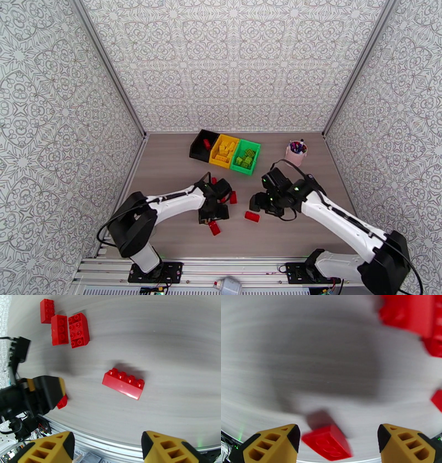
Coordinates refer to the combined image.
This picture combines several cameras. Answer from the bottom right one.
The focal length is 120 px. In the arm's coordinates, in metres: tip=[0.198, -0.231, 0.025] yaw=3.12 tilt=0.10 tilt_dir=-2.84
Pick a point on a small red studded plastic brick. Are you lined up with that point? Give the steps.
Small red studded plastic brick: pixel (327, 443)
Spot straight below the gripper: (335, 416)
Error right in the picture ≈ -0.009 m
Error up in the picture ≈ -0.015 m
Picture right, in the arm's axes = (cos(yaw), sin(yaw)) = (cos(3.12), sin(3.12)) = (-1.000, 0.022)
Picture up, in the arm's axes = (-sin(yaw), cos(yaw)) = (-0.022, -1.000)
Move = error right * picture right + error up * picture up = -0.009 * (-1.000, 0.022) + (-0.015) * (-0.022, -1.000) = (0.009, 0.015) m
Target = tip + move = (0.198, -0.231) + (0.009, 0.015) = (0.207, -0.216) m
Distance to move = sqrt(0.009^2 + 0.015^2) = 0.017 m
Lined up (within 0.02 m)? 0.017 < 0.02, so yes
